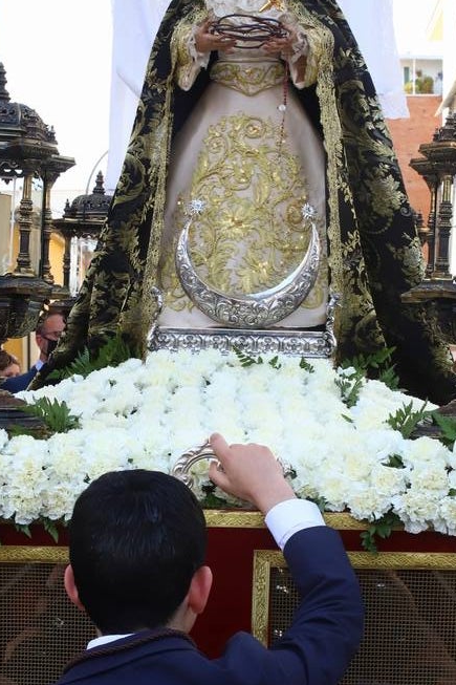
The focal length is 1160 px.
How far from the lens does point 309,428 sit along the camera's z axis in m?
2.57

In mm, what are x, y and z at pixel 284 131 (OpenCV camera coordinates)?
(186, -687, 3927)

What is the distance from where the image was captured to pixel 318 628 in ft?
5.62

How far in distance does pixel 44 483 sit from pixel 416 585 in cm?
78

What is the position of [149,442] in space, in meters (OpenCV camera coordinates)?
(-0.17, 0.21, 2.49)

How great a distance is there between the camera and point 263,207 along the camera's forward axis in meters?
3.85

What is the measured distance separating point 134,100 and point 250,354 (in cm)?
241

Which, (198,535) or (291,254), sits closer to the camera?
(198,535)

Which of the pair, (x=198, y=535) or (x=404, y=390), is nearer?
(x=198, y=535)

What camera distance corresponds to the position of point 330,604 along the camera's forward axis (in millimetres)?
1755

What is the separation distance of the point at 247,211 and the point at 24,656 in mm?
1901

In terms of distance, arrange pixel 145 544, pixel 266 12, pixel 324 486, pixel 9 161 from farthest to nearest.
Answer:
1. pixel 266 12
2. pixel 9 161
3. pixel 324 486
4. pixel 145 544

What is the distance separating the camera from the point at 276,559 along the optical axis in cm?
230

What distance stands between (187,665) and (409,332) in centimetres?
240

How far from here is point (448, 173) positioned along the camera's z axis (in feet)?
9.14

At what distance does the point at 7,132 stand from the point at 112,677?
1693 mm

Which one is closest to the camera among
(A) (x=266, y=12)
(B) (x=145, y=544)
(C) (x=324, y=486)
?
(B) (x=145, y=544)

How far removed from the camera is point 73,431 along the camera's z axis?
8.49 feet

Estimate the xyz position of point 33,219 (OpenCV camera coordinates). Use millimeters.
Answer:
(-475, -296, 2872)

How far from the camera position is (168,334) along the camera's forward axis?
3.71m

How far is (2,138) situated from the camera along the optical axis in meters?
2.85

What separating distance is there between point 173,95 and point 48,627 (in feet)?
6.97

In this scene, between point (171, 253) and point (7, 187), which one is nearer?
point (7, 187)
